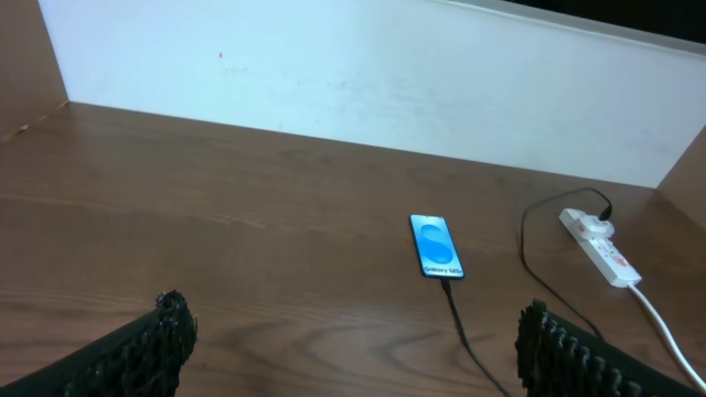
camera range to the spot at pixel (188, 43) - 30.6 inches.
the spot at pixel (446, 343) z distance from camera - 20.2 inches.
depth of the spot at pixel (542, 189) - 36.5 inches.
distance from camera to the spot at pixel (521, 212) - 32.4 inches.
estimated 3D distance, the spot at pixel (542, 189) to the spot at pixel (655, 282) - 12.3 inches.
depth at the spot at pixel (655, 282) - 28.1 inches.
the spot at pixel (501, 173) camera range - 37.4 inches.
lens-to-spot at pixel (639, 240) distance - 32.4 inches.
